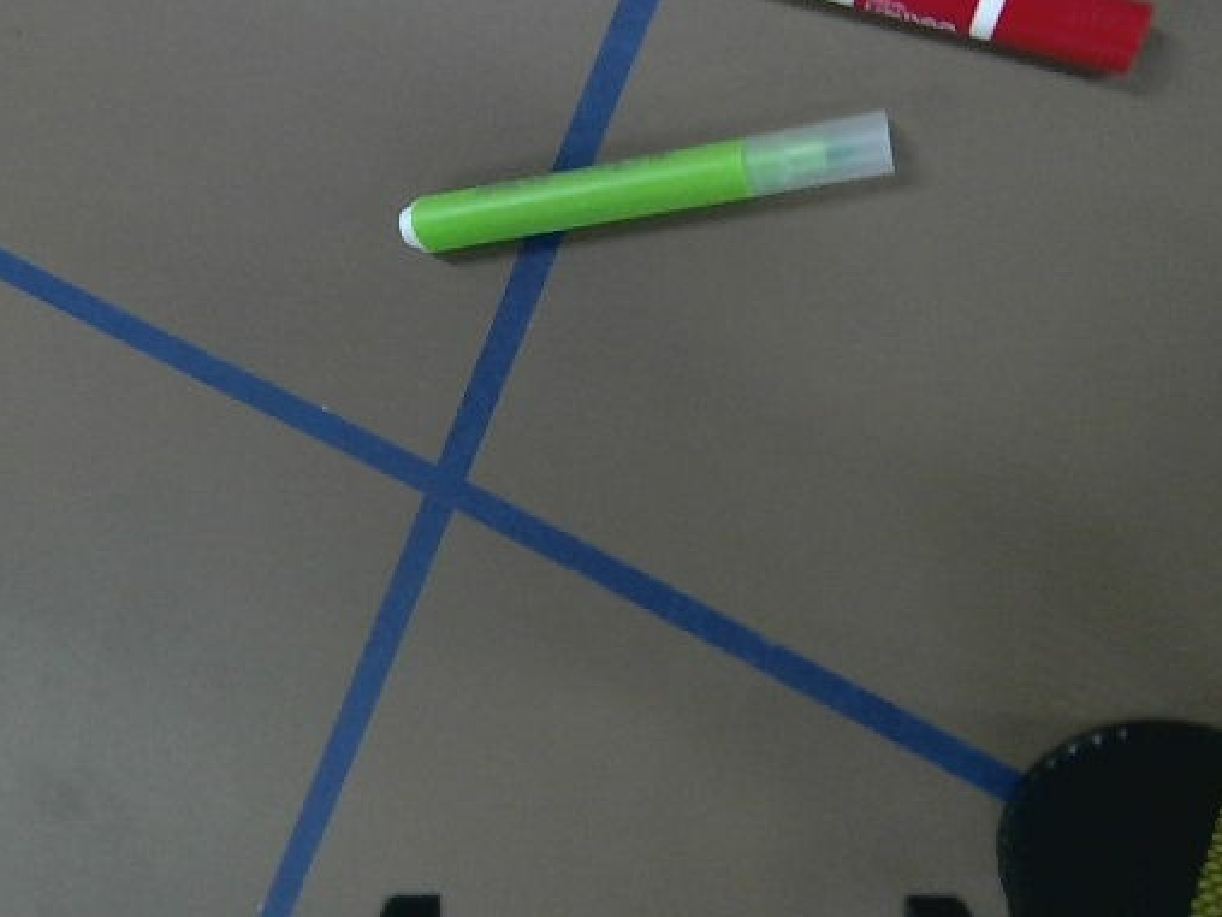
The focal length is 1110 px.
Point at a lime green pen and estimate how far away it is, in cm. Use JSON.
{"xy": [843, 148], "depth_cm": 27.2}
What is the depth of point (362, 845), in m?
0.36
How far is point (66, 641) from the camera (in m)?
0.39
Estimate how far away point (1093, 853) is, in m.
0.28
